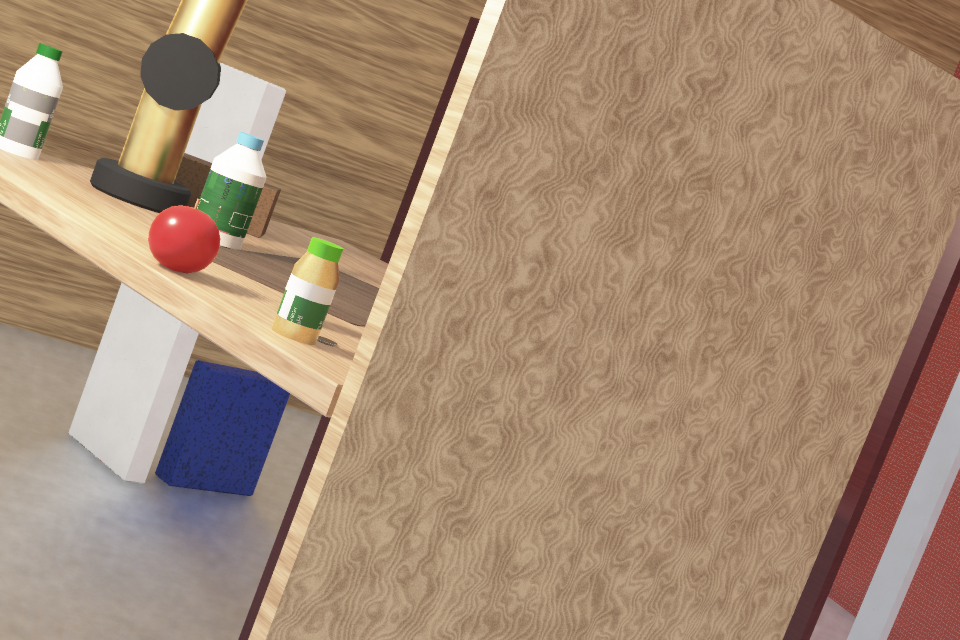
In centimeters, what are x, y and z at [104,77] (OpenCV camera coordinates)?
(-104.5, -67.5, 433.4)

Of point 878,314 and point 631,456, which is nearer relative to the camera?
point 631,456

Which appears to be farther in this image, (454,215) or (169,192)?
(169,192)

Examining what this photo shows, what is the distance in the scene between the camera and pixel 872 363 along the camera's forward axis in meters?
1.70

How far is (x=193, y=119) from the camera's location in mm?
1931

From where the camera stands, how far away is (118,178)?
6.198 feet

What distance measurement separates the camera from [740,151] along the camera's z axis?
143.4cm

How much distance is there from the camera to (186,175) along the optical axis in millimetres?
2029

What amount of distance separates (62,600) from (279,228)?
817 millimetres

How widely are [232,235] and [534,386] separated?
23.49 inches

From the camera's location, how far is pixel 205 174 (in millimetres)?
2030

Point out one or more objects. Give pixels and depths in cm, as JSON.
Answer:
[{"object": "bottle", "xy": [234, 189], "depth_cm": 181.3}]

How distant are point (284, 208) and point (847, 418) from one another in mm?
3072

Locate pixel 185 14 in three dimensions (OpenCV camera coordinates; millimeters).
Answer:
(-358, -372, 1894)

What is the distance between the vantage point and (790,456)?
1654 mm

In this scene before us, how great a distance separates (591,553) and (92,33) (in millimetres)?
3207

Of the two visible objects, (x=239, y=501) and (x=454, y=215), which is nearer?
(x=454, y=215)

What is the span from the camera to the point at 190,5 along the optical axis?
189.2cm
